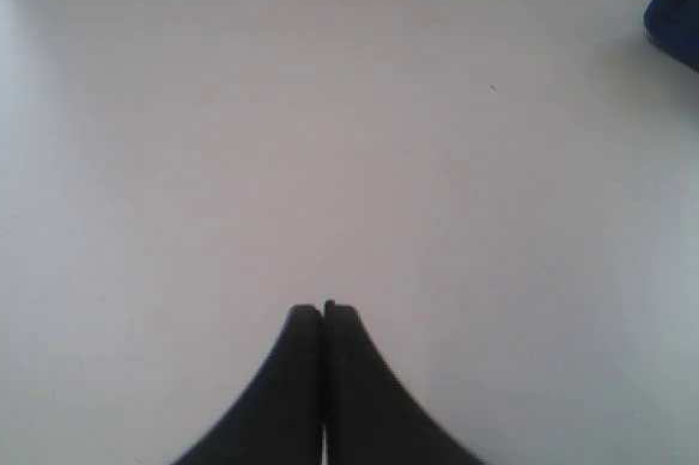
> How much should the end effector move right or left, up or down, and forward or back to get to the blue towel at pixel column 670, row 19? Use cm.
Looks like 25.0 cm right, 3.8 cm up and 33.6 cm forward.
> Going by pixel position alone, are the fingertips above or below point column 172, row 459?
In the photo, the fingertips are above point column 172, row 459.
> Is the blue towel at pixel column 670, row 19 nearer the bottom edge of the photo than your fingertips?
No.
